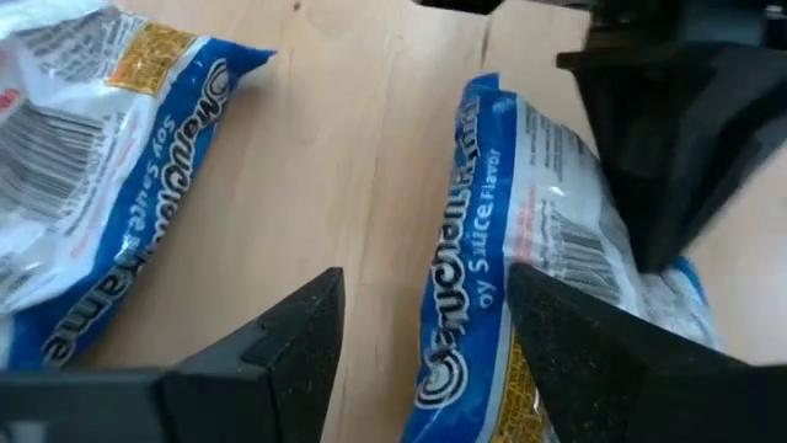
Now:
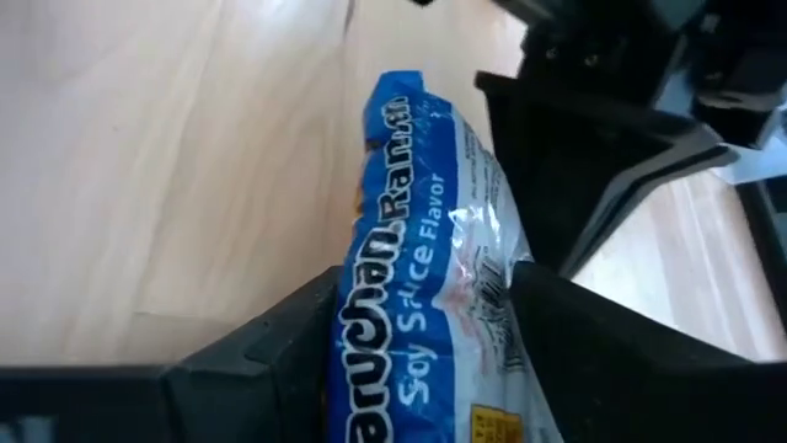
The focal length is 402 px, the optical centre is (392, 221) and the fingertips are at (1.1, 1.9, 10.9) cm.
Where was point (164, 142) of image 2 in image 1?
[365, 165]
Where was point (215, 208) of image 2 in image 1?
[400, 209]
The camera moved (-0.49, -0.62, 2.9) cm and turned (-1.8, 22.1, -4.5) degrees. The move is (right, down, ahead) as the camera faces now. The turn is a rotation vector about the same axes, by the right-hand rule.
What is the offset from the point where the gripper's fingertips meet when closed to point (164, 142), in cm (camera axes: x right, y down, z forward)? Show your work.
Match in image 1: (365, 165)
Lens distortion: small, but there's too little parallax to triangulate reliably
Depth by eye ≈ 9.6 cm
Right of the camera = (x - centre x) * depth / focal length = (164 - 392) * 9.6 / 402 = -5.4 cm
Down from the camera = (y - centre y) * depth / focal length = (142 - 221) * 9.6 / 402 = -1.9 cm
From the fingertips = (right, down, depth) - fingertips = (-5.4, -1.9, 9.6) - (1.1, 1.9, 10.9) = (-6.5, -3.8, -1.3) cm
Would closing now pinch that exact spot? no
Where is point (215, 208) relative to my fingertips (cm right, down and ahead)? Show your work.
Match in image 1: (400, 209)
Lens distortion: small
Without the rotation = (400, 209) rotated by (1.8, -22.1, 4.5) degrees = (240, 189)
Parallax in x = 240 - 215 = 25 px
Pixels from centre = 240 - 392 = -152 px
Depth = (focal length * move right - pixels from centre * move ahead) / parallax = (402 * (-0.49) - (-152) * 2.9) / 25 = (-196.98 - (-440.8)) / 25 = 243.82 / 25 = 9.8 cm
Right of the camera = (x - centre x) * depth / focal length = (215 - 392) * 9.8 / 402 = -4.3 cm
Down from the camera = (y - centre y) * depth / focal length = (208 - 221) * 9.8 / 402 = -0.3 cm
From the fingertips = (right, down, depth) - fingertips = (-4.3, -0.3, 9.8) - (1.1, 1.9, 10.9) = (-5.4, -2.2, -1.1) cm
Would closing now pinch that exact spot? no
